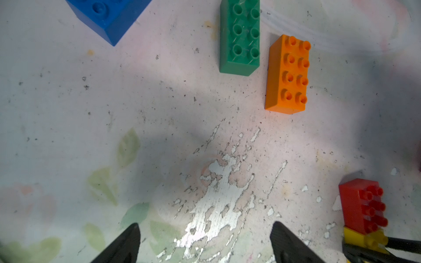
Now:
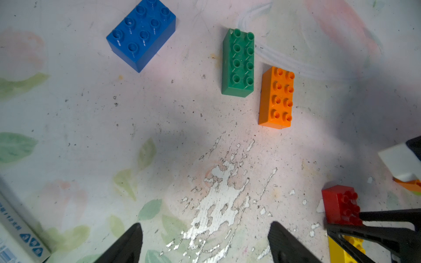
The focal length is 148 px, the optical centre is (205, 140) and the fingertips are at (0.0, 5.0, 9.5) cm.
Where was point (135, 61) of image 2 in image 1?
[104, 27]
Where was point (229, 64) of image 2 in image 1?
[229, 32]
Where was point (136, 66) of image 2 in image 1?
[108, 36]
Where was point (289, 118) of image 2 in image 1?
[303, 99]
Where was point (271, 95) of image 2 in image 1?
[282, 71]
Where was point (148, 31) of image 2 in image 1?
out of view
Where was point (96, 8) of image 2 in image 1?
out of view
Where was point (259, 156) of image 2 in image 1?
[266, 147]
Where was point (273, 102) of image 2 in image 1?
[284, 80]
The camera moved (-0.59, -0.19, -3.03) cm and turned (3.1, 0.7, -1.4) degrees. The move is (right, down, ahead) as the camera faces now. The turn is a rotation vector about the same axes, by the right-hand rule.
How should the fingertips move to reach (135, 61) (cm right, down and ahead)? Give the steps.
In image 1: (104, 27)
Lens distortion: small
With the camera's turn undone = (104, 27) rotated by (-3.1, -0.7, 1.4) degrees = (108, 36)
Parallax in x = 108 - 135 = -27 px
Pixels from centre = 108 - 205 = -97 px
Depth = (focal length * move right - pixels from centre * move ahead) / parallax = (148 * (-0.59) - (-97) * (-3.03)) / (-27) = (-87.32 - 293.91) / (-27) = -381.23 / (-27) = 14.1 cm
Right of the camera ≈ -6.7 cm
Down from the camera ≈ -7.1 cm
From the fingertips = (right, down, depth) - fingertips = (-6.7, -7.1, 14.1) - (0.0, 5.0, 9.5) = (-6.7, -12.1, 4.6) cm
Between the fingers? no
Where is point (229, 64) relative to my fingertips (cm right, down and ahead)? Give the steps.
In image 1: (229, 32)
Lens distortion: small
With the camera's turn undone = (229, 32) rotated by (-3.1, -0.7, 1.4) degrees = (229, 45)
Parallax in y = 45 - 64 = -19 px
Pixels from centre = 45 - 140 = -95 px
Depth = (focal length * move down - pixels from centre * move ahead) / parallax = (148 * (-0.19) - (-95) * (-3.03)) / (-19) = (-28.12 - 287.85) / (-19) = -315.97 / (-19) = 16.6 cm
Right of the camera ≈ 2.7 cm
Down from the camera ≈ -7.9 cm
From the fingertips = (right, down, depth) - fingertips = (2.7, -7.9, 16.6) - (0.0, 5.0, 9.5) = (2.7, -12.9, 7.1) cm
Between the fingers? no
